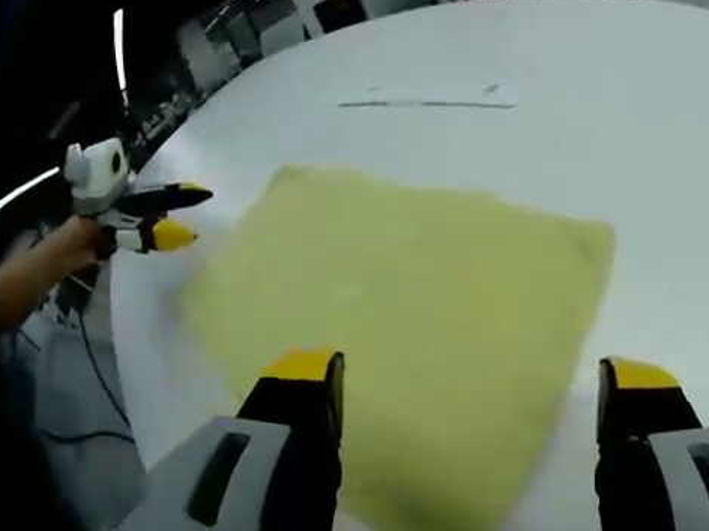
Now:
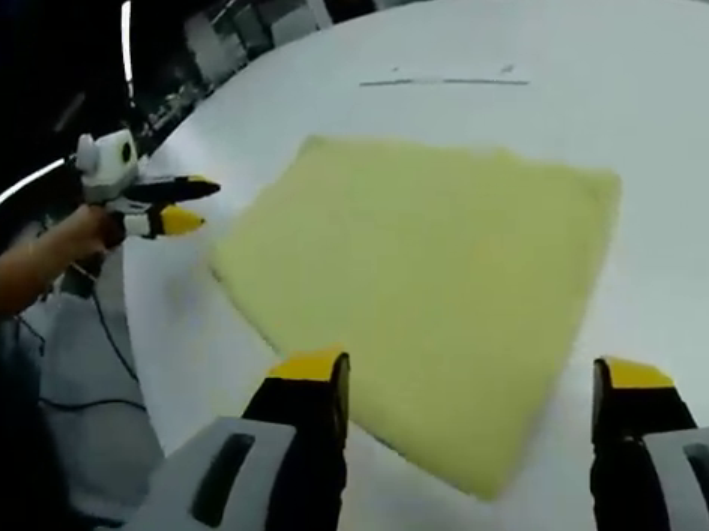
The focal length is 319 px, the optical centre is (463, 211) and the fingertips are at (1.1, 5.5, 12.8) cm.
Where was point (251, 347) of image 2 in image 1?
[236, 377]
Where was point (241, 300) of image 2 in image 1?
[226, 326]
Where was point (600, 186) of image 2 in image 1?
[591, 238]
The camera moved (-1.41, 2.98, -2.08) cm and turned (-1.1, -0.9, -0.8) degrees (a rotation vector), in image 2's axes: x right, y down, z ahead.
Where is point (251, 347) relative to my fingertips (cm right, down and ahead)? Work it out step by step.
Same point in image 1: (236, 377)
Lens distortion: too large to triangulate
Depth by eye: about 19.6 cm
Right of the camera: about -16.9 cm
Down from the camera: about 10.9 cm
Offset = (right, down, depth) - fingertips = (-16.9, 10.9, 19.6) - (1.1, 5.5, 12.8) = (-18.0, 5.4, 6.8) cm
Between the fingers? no
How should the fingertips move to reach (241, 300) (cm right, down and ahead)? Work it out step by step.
Same point in image 1: (226, 326)
Lens distortion: too large to triangulate
Depth by eye: about 23.0 cm
Right of the camera: about -20.3 cm
Down from the camera: about 8.1 cm
Offset = (right, down, depth) - fingertips = (-20.3, 8.1, 23.0) - (1.1, 5.5, 12.8) = (-21.4, 2.6, 10.2) cm
Between the fingers? no
